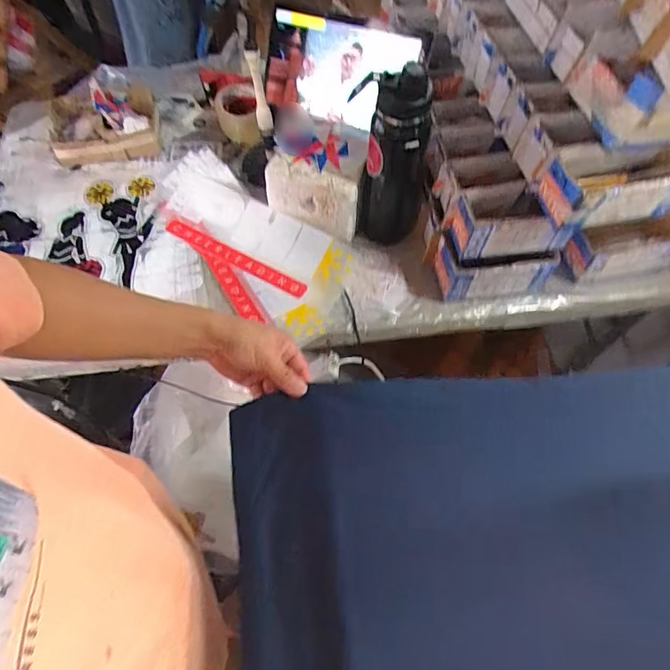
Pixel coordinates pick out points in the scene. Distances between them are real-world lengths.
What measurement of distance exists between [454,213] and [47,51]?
2363 millimetres

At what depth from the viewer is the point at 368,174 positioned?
702mm

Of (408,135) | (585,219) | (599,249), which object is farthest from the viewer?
(599,249)

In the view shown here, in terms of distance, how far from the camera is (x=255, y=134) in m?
0.842

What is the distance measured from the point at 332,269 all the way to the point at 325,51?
339 mm

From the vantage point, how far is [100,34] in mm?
2185

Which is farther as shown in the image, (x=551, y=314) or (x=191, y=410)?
(x=191, y=410)

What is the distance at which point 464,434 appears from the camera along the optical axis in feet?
1.591

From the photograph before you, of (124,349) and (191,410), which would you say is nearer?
(124,349)

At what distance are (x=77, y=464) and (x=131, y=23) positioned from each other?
55.51 inches

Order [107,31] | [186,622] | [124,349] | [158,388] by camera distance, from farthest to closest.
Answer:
[107,31] > [158,388] > [124,349] > [186,622]

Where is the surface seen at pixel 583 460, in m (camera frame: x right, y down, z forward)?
(0.236, 0.119, 0.453)

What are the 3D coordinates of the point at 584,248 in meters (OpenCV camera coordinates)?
(0.393, -0.137, 0.753)

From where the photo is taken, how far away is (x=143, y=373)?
1.001 metres

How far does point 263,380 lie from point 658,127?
509 millimetres

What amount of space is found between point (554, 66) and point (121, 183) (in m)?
0.706

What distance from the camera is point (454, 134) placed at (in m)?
0.732

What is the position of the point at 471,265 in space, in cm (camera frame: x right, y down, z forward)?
(20.1, -10.2, 70.2)

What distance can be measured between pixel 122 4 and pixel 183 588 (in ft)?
4.802

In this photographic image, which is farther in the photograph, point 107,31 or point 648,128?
point 107,31

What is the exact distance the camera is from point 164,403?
102.7 centimetres

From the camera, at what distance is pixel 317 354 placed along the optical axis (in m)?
0.762

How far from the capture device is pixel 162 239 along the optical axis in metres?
0.791
